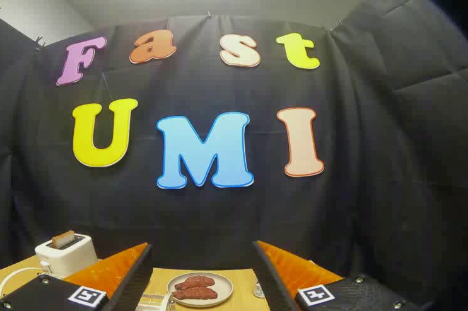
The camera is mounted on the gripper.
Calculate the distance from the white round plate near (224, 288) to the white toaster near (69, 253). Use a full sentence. The distance from the white round plate near (224, 288) to the white toaster near (69, 253) is 0.483 metres.
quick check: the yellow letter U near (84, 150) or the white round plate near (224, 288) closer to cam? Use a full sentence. For the yellow letter U near (84, 150) versus the white round plate near (224, 288), closer to the camera is the white round plate.
